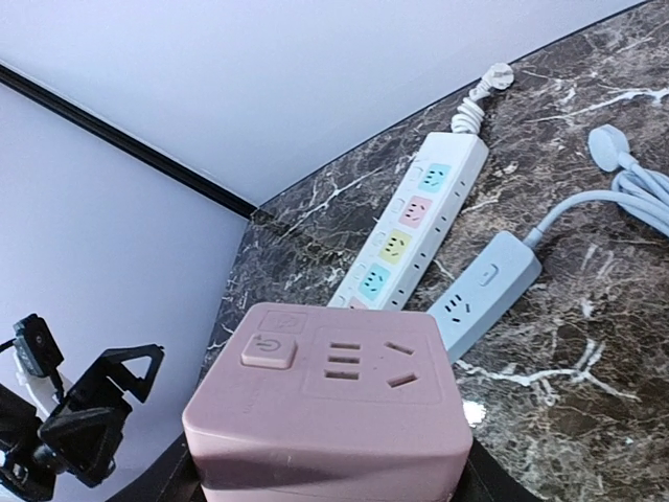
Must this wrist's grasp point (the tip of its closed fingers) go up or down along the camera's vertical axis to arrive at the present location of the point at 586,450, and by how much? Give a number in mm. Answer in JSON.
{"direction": "down", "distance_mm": 76}

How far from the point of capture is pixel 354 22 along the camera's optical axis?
1.350 feet

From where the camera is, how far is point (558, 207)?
0.238 m

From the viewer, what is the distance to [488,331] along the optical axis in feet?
0.883

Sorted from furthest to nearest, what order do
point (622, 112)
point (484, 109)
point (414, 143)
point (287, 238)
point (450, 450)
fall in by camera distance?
point (287, 238)
point (414, 143)
point (484, 109)
point (622, 112)
point (450, 450)

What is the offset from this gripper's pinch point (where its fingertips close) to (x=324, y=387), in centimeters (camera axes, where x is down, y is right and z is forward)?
(-2.1, 0.0, -1.6)

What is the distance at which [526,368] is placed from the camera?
0.747 ft

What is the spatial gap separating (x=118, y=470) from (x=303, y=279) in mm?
584

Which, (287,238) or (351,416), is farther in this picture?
(287,238)

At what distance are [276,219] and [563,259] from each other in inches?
22.45

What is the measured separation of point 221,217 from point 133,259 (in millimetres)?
254

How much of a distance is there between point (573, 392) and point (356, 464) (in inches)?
8.45

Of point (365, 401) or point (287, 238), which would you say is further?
point (287, 238)

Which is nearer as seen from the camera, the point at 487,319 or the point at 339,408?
the point at 339,408

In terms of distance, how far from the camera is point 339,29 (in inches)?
16.83

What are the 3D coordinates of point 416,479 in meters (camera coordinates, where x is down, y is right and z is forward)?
(0.047, 0.019, 0.062)

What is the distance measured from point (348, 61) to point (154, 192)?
56.0cm

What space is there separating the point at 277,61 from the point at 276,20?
0.074 metres

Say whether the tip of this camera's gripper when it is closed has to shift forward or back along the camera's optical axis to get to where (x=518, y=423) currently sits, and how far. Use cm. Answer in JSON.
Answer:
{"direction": "forward", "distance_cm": 11.8}

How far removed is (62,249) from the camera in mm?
623

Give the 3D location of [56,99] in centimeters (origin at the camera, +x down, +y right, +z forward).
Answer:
(-36.0, -63.5, 63.2)

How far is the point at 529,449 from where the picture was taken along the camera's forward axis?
196 mm

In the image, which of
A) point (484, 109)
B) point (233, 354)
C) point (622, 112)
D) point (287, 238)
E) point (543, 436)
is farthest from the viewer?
point (287, 238)

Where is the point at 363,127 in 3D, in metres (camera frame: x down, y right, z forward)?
(-0.213, 0.066, 0.586)

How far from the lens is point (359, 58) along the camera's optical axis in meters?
0.464

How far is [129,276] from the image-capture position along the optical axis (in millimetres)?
711

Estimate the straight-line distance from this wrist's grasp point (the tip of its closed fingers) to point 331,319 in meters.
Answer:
0.034
